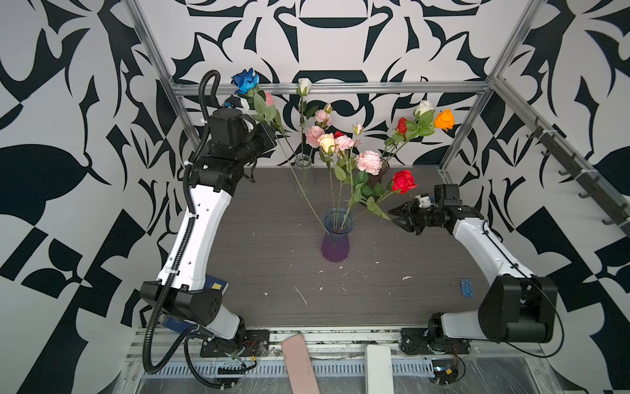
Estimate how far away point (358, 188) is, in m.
0.747
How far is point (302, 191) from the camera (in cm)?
73.5
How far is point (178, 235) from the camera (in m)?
0.434
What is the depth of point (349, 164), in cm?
75.0
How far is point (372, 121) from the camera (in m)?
1.110
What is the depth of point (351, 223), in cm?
78.5
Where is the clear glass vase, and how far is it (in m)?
(304, 174), 1.047 m
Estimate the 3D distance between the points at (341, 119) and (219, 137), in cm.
69.4
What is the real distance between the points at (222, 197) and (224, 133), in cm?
12.4
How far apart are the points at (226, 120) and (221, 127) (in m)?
0.018
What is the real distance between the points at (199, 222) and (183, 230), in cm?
3.0
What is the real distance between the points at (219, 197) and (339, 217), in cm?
44.9
